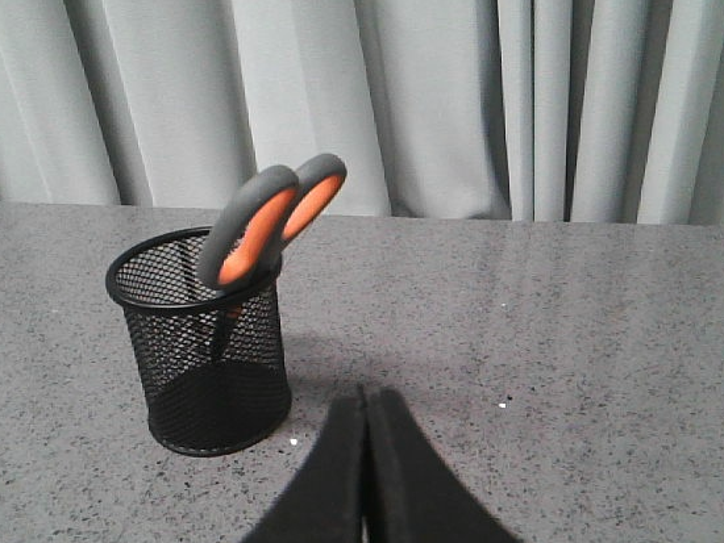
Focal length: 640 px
Input: how far away is point (658, 485) from the camera in this shot
Output: ~30.8 cm
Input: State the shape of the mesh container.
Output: Round, roughly cylindrical
Input: Is the distance from the camera to the scissors at (265, 221) smaller than the distance from the camera to point (249, 4)? (yes/no)
Output: Yes
Input: what is distance of the bucket at (207, 346) to the camera
Output: ~31.1 cm
Input: Distance to point (102, 105) exceeds distance to point (58, 534) by how much?
Output: ~34.7 cm
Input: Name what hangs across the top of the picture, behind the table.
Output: Pale grey curtains
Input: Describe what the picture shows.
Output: A pair of scissors with grey and orange handles stands in a black mesh cup on a grey speckled surface, with pale curtains behind and dark gripper fingers at the bottom edge.
